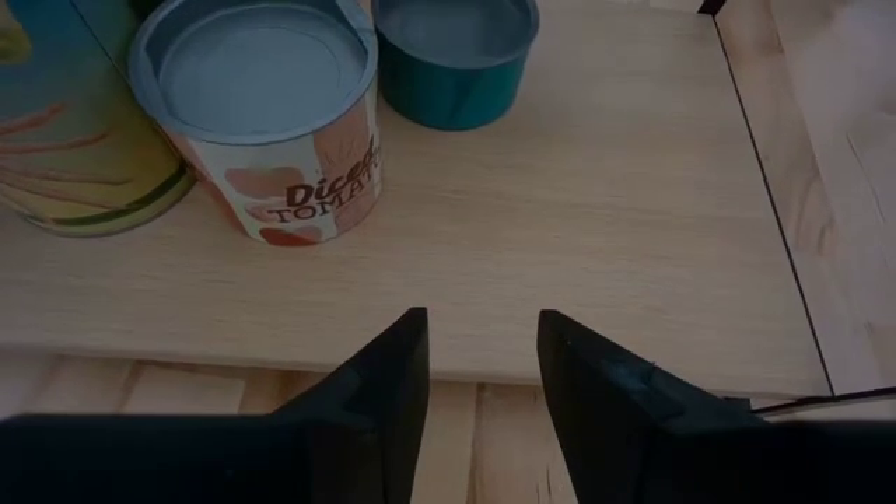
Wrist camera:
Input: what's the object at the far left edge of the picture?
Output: It's a partly cut-off can with a yellow, green and blue illustrated label.
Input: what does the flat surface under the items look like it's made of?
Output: It looks like light-colored wood or a wood-grain board.
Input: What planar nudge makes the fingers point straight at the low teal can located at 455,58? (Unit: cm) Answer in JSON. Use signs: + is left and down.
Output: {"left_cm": 0.9, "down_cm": -6.8}
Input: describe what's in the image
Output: A dark gripper's two fingers point toward a pale wooden shelf with three cans grouped at the upper left, seen in dim light.
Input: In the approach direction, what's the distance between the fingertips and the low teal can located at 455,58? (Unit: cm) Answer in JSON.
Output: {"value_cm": 9.4}
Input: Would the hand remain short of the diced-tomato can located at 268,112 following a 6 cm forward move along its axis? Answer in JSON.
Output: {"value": false}
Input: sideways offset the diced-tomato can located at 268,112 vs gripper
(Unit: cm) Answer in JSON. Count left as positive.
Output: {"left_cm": 6.1}
